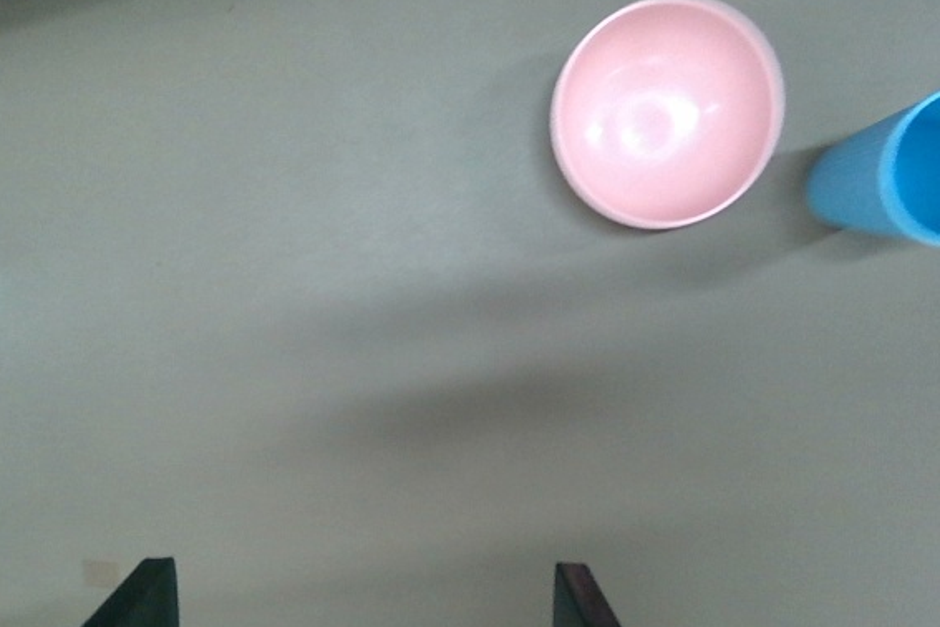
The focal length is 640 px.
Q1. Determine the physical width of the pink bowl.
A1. 14.0 centimeters

